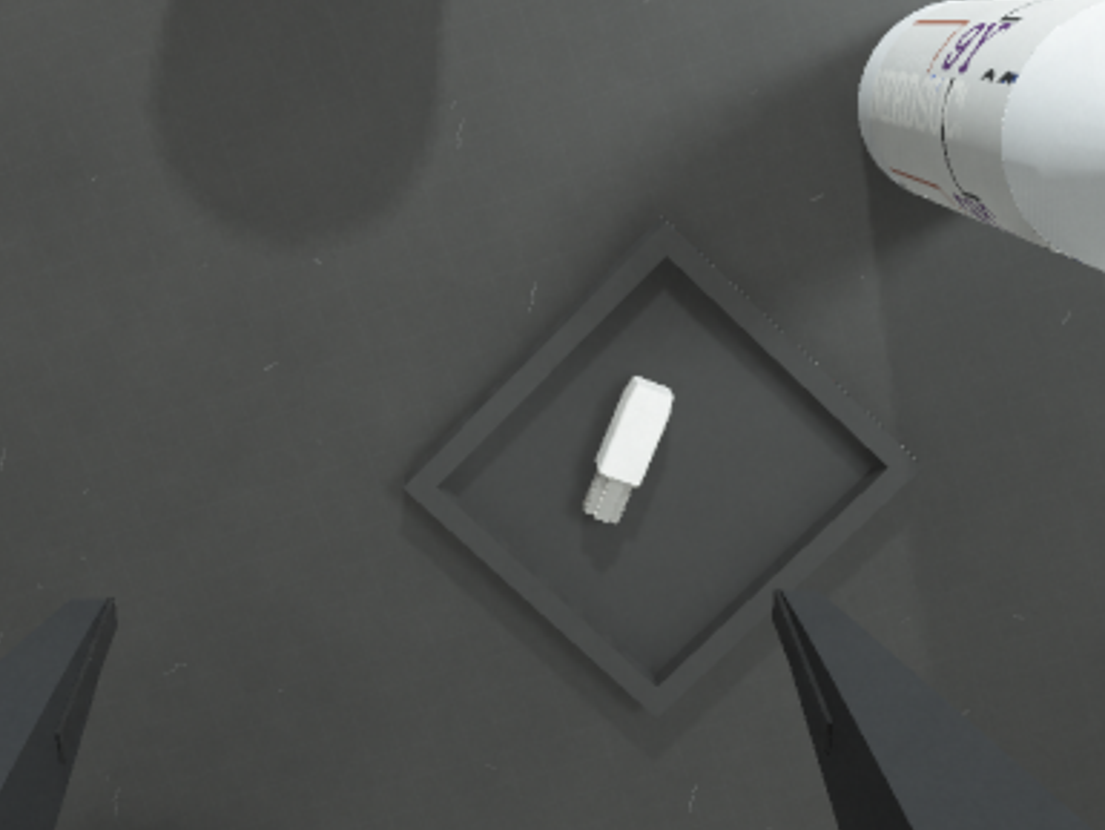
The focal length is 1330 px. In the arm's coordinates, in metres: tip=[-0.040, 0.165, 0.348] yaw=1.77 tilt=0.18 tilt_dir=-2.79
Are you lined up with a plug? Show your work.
Plug: at (627, 446)
Going straight down, the gripper lands at: (470, 240)
Gap right in the picture ~ 0.050 m
Gap up in the picture ~ -0.065 m
Picture right, in the arm's axes = (cos(yaw), sin(yaw)) = (cos(1.77), sin(1.77)) = (-0.198, 0.980)
Picture up, in the arm's axes = (-sin(yaw), cos(yaw)) = (-0.980, -0.198)
Move = gap right * picture right + gap up * picture up = 0.050 * (-0.198, 0.980) + (-0.065) * (-0.980, -0.198) = (0.054, 0.062) m
Goal = tip + move = (-0.040, 0.165) + (0.054, 0.062) = (0.014, 0.227) m
Distance to move = sqrt(0.054**2 + 0.062**2) = 0.082 m
Lined up (within 0.02 m)? 0.082 >= 0.02, so no
